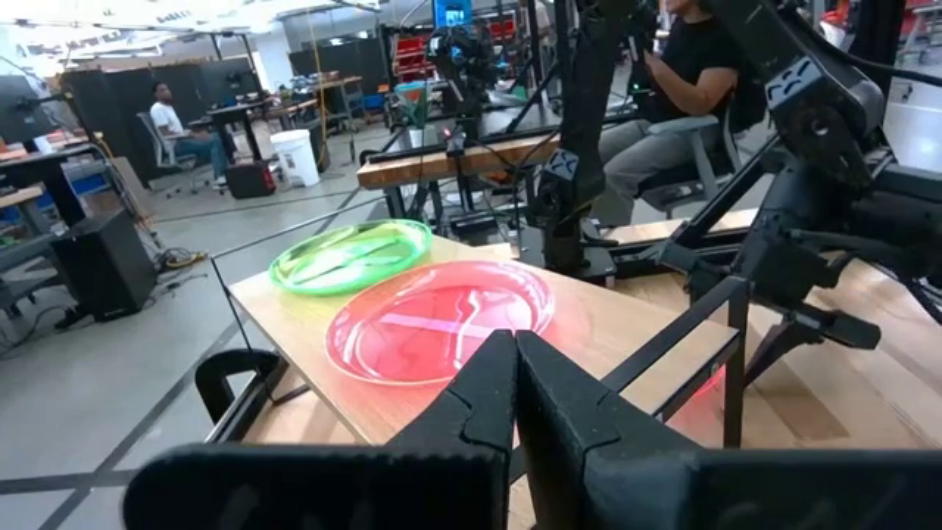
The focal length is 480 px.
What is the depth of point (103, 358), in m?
2.465
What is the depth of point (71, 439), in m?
1.897
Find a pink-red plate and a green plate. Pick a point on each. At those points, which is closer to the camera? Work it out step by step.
Pink-red plate: pixel (406, 331), depth ≈ 32.7 cm
Green plate: pixel (348, 258), depth ≈ 46.1 cm
Depths: 32.7 < 46.1
Closer to the camera: pink-red plate
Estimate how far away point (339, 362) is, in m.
0.299
